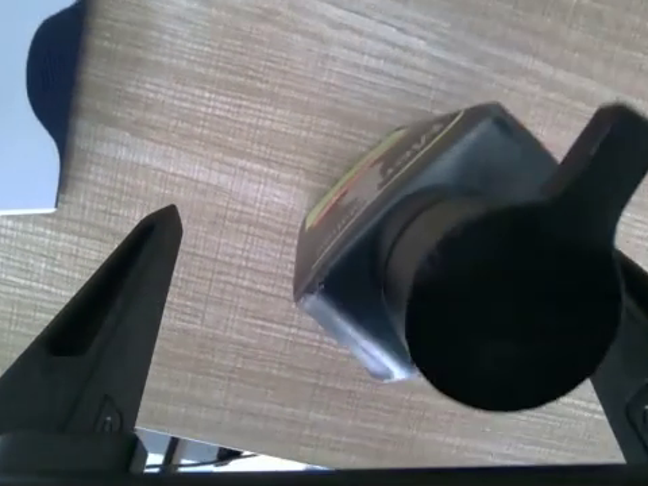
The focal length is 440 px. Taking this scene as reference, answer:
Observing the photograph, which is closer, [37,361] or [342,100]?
[37,361]

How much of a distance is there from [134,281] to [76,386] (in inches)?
1.04

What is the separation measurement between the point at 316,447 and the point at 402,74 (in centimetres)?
17.8

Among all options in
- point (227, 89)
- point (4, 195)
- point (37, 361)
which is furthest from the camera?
point (227, 89)

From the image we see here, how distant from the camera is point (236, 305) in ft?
0.655

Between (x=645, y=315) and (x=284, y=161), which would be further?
(x=284, y=161)

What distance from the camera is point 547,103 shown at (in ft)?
0.610

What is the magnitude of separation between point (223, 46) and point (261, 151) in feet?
0.148

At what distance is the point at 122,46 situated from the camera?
0.580ft

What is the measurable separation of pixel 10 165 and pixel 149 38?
76 millimetres

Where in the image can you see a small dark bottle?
(428, 203)

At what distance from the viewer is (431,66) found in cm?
18.2

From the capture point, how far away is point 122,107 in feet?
0.596

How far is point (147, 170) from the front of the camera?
0.187 m

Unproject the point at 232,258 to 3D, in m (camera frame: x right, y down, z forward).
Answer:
(-0.040, 0.007, 0.195)

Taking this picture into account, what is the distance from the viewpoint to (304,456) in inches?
8.53

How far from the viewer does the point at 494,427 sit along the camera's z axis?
0.215 m

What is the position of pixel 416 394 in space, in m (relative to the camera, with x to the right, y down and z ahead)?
(0.044, 0.073, 0.211)
